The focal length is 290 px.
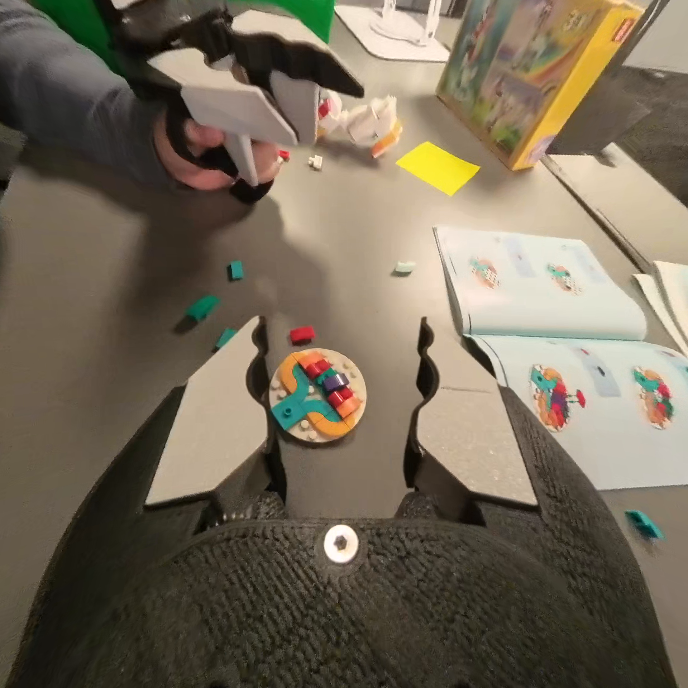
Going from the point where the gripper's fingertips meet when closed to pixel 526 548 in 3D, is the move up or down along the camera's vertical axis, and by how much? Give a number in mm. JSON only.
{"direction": "down", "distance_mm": 51}

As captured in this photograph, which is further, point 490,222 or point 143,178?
point 490,222

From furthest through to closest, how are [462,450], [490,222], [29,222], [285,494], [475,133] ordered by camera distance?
[475,133] → [490,222] → [29,222] → [285,494] → [462,450]

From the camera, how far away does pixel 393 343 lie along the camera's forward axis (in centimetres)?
22.1

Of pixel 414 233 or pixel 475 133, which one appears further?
pixel 475 133

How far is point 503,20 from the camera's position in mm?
329

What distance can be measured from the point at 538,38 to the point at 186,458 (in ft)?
1.585

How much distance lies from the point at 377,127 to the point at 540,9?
0.198 metres

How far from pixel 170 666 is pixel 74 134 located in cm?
37.1

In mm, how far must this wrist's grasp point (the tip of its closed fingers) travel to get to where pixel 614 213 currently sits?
419

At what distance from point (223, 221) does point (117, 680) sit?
27.6cm

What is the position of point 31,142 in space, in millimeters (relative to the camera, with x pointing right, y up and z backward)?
(-289, 186, -267)

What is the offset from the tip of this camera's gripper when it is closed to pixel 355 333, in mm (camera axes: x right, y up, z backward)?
(9, -5, -67)

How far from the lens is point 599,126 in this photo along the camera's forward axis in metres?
0.421

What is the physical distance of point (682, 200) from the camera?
186.8cm

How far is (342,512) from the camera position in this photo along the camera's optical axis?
163 mm

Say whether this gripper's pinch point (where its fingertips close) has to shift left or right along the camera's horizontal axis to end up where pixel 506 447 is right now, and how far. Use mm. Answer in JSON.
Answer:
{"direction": "right", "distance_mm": 40}

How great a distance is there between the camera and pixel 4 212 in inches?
8.89

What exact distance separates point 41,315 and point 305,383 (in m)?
0.181

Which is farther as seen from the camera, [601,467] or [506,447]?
[601,467]

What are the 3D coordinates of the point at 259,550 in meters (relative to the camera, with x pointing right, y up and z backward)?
(-0.015, -0.035, -0.049)

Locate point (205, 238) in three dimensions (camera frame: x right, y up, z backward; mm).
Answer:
(-117, 89, -243)

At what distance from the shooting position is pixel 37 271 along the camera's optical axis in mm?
206

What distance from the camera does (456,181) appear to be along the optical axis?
340 mm

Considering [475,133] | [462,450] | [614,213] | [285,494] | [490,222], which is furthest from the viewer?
[475,133]

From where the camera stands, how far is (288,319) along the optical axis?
0.714ft

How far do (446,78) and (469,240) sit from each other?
0.307m
